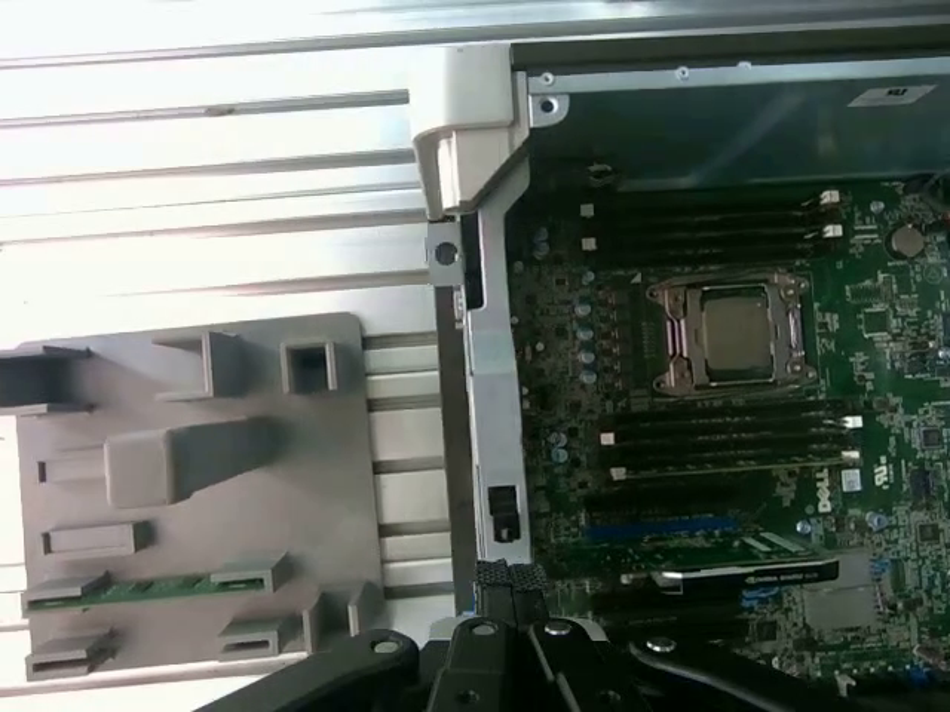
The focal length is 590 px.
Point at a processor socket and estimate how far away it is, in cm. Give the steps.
Position in the image: (734, 325)
Opposite edges: (667, 338), (800, 329)
Size in pixels = √((800 − 667)² + (338 − 329)²) = 133 px
Actual size ≈ 8.3 cm
Depth = focal length × actual size / size in pixels = 590 × 8.3 / 133 = 36.8 cm
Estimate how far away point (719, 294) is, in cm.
35.7
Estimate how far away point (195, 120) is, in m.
0.377
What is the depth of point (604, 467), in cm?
35.4
